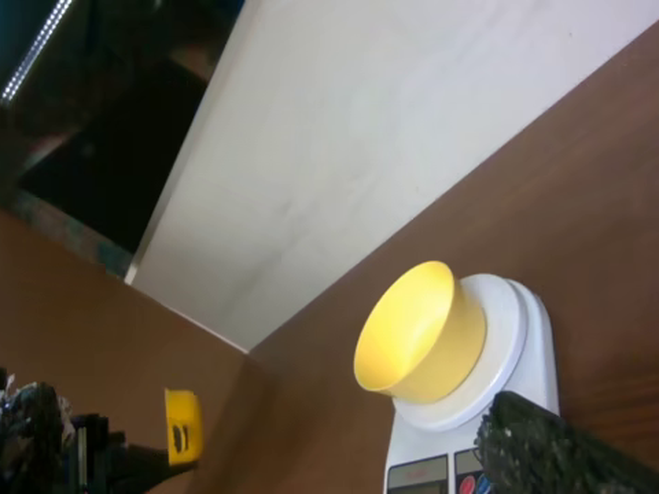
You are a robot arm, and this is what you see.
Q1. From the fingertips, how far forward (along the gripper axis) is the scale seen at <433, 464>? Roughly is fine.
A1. 0.16 m.

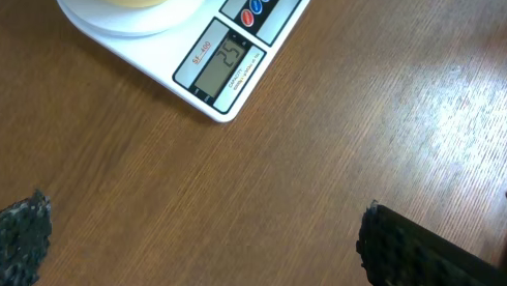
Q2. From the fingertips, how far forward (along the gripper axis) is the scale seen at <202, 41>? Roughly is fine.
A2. 0.21 m.

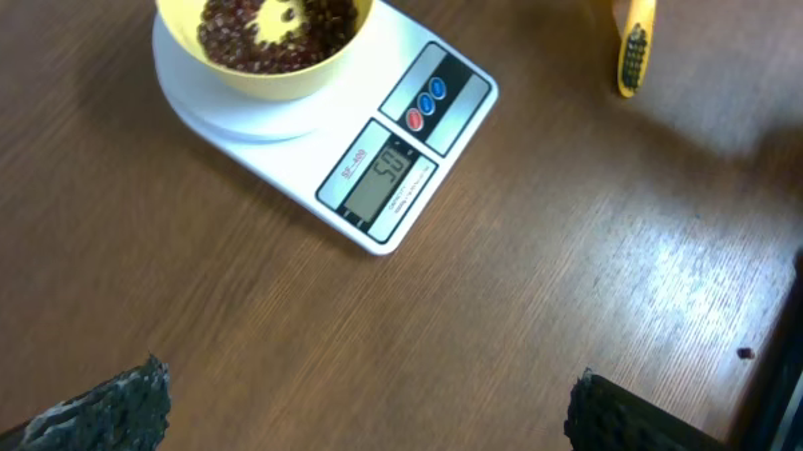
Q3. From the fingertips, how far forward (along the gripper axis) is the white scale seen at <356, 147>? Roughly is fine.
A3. 0.21 m.

